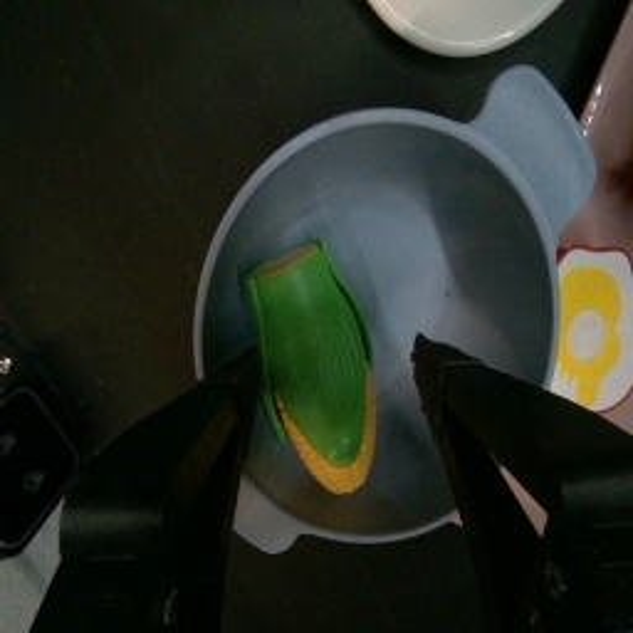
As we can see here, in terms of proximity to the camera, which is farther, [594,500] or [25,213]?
[25,213]

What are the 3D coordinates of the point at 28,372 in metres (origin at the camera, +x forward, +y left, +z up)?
(0.184, 0.139, -0.021)

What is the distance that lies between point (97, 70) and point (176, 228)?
53 mm

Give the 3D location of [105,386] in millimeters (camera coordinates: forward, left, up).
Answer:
(186, 103, -26)

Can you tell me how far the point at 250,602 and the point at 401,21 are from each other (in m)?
0.231

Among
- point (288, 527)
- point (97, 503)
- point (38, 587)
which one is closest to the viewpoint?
point (97, 503)

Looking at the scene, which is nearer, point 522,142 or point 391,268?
point 522,142

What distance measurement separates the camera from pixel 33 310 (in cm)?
17.6

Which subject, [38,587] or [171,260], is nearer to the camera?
[171,260]

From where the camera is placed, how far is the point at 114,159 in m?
0.158

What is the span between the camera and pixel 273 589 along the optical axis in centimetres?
22.0

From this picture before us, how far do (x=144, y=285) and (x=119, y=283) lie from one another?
0.037 ft

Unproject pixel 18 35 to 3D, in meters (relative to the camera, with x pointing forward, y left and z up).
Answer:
(0.147, 0.115, 0.080)

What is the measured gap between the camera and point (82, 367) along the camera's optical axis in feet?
0.602

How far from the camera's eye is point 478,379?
10.6 centimetres

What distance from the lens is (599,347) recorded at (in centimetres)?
15.2

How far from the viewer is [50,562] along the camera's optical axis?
0.216m

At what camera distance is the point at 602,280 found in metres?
0.152

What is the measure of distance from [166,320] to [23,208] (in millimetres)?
68

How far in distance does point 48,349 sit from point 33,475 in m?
0.044

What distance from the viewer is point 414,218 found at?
152 mm

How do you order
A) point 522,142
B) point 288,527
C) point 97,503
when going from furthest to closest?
point 288,527 > point 522,142 > point 97,503

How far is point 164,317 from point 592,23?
7.65 inches
